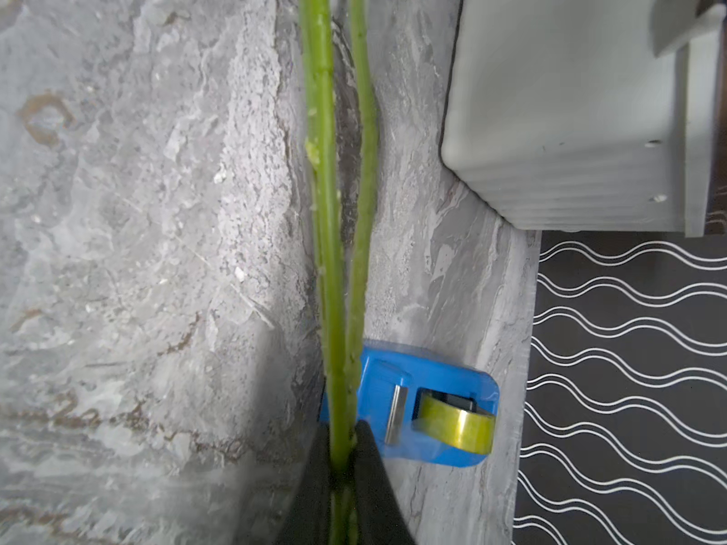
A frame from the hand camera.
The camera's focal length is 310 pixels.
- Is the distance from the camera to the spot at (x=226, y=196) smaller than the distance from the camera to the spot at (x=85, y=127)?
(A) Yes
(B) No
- B
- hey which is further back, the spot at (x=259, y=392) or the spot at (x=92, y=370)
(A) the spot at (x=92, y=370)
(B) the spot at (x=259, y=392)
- B
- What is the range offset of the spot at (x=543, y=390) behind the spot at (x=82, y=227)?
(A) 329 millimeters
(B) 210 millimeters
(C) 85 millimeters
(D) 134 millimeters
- A
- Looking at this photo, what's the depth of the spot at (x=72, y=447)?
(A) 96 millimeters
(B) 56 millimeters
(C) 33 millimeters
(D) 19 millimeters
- A
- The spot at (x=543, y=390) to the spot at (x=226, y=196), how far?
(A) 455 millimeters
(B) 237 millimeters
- A
